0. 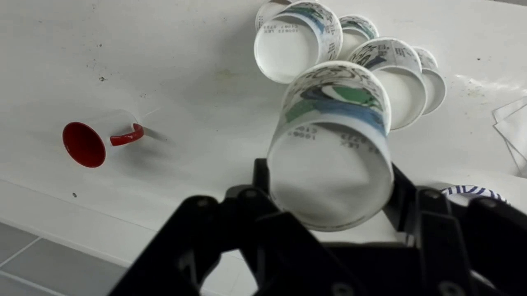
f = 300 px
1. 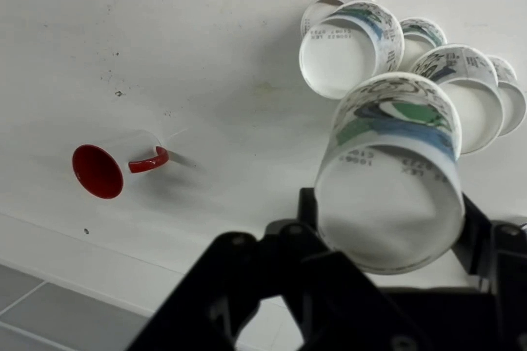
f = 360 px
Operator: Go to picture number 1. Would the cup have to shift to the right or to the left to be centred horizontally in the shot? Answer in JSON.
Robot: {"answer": "right"}
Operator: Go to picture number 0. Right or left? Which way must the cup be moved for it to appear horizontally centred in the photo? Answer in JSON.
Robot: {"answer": "right"}
